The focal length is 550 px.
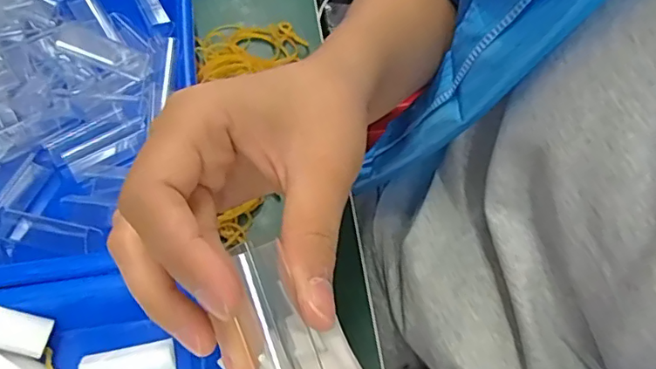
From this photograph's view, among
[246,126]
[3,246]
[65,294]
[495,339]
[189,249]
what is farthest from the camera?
[495,339]

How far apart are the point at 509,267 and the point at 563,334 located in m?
0.052

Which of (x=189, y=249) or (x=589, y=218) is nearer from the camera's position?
(x=189, y=249)

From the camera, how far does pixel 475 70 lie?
0.970 ft

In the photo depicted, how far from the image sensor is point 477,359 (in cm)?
37.4

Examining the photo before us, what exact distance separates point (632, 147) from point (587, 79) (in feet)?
0.114

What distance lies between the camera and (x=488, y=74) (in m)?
0.291

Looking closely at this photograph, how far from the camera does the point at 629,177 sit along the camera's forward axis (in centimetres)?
24.1

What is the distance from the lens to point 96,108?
34.3cm

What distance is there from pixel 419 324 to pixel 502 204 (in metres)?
0.119

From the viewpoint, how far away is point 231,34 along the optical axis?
410 mm

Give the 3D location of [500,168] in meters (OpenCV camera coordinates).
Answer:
(0.098, -0.009, 0.318)

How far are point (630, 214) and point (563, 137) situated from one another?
0.143ft

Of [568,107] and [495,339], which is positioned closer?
[568,107]

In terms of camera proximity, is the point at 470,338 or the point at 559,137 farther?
the point at 470,338

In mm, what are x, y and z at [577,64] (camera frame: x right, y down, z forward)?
(111, -54, 252)

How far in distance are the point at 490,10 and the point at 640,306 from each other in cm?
15.5

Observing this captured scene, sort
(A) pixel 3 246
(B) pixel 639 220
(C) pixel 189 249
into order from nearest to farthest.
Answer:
(C) pixel 189 249
(B) pixel 639 220
(A) pixel 3 246

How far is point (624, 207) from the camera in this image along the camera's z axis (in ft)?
0.801

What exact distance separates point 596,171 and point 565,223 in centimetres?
3.6

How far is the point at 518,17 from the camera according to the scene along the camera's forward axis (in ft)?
0.859

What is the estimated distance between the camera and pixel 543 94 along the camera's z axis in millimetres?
272

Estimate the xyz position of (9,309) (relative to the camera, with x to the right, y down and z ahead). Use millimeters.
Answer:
(-160, 63, 267)
